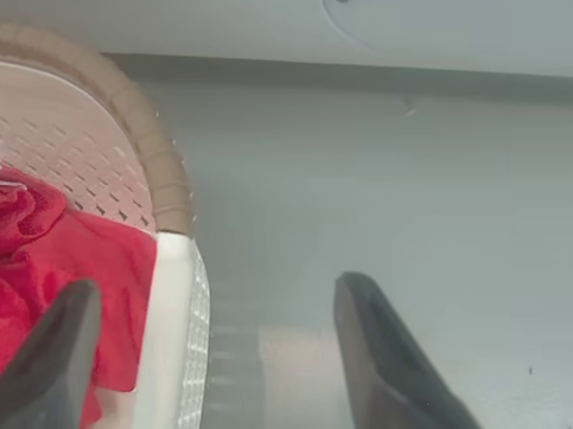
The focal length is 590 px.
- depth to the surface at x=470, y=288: 24.8 centimetres
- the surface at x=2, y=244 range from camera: 20.6 centimetres
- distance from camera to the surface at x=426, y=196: 25.0 centimetres
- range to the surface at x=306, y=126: 25.7 centimetres
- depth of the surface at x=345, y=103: 25.7 centimetres
